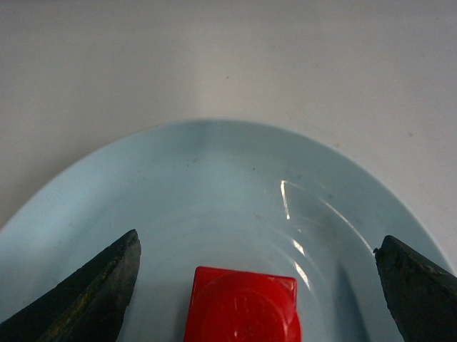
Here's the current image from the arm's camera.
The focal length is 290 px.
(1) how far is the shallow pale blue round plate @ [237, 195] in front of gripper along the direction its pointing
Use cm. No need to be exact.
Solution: 4
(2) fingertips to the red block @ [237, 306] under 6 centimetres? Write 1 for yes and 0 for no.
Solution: 1
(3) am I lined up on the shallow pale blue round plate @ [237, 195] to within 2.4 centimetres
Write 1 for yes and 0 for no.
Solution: 1
